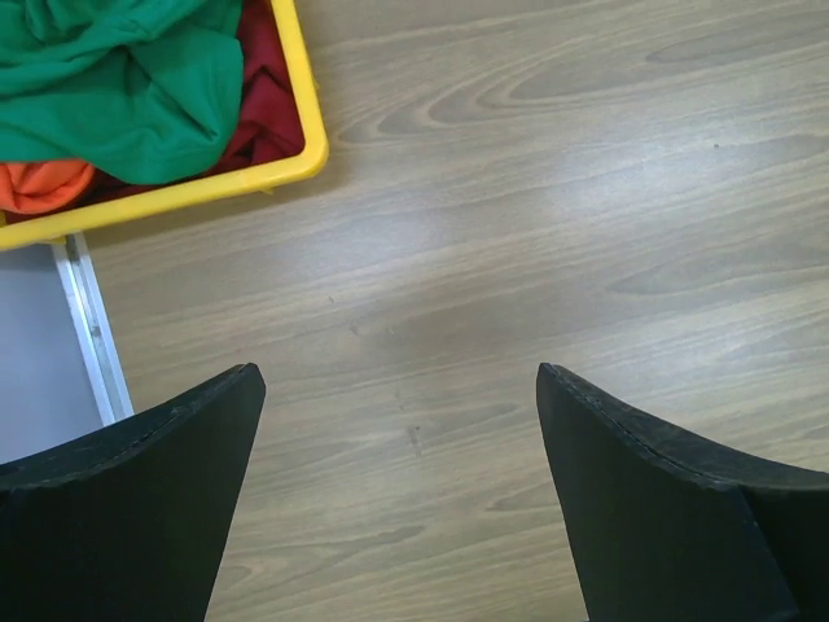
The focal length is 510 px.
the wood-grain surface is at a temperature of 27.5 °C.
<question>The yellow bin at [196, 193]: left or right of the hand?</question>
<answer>Going by the photo, left.</answer>
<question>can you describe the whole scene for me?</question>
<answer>two dark gripper fingers are spread apart over a mostly bare wood-grain surface. in the top left is part of a yellow-rimmed bin with green, dark red and orange cloth in it. below the bin there's a grey area with a metallic strip along its edge.</answer>
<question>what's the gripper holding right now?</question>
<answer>nothing</answer>
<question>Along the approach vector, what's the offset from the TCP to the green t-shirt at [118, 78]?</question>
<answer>Approx. 18.3 cm.</answer>
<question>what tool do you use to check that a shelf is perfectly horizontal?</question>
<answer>a spirit level</answer>
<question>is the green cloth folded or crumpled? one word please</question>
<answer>crumpled</answer>
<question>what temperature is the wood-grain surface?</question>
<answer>the wood-grain surface is at 27.5 °C.</answer>
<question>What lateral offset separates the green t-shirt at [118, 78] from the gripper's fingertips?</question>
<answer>Probably 15.1 cm left.</answer>
